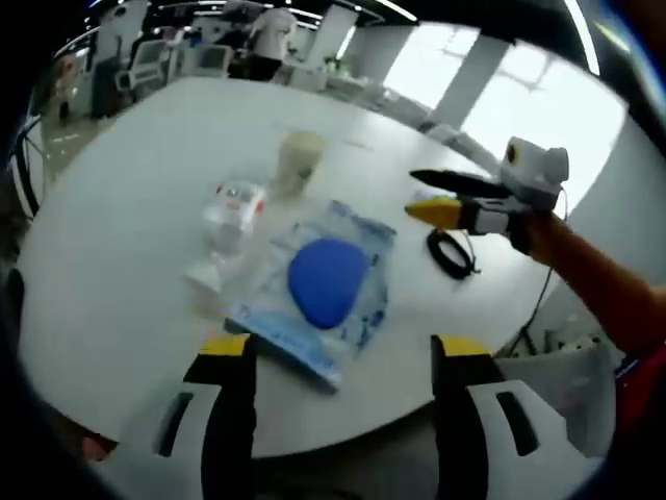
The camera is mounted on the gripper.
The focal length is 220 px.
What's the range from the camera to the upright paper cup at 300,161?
10.2 inches
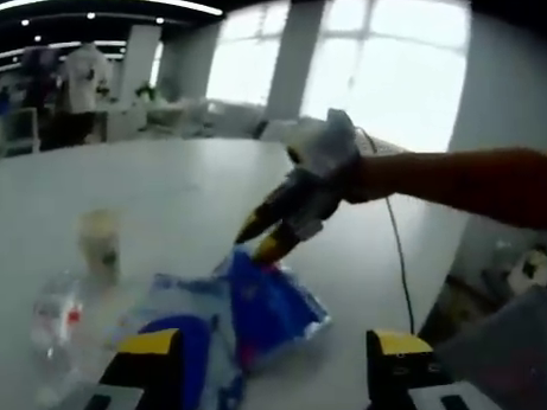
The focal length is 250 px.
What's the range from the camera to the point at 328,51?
99.9 inches
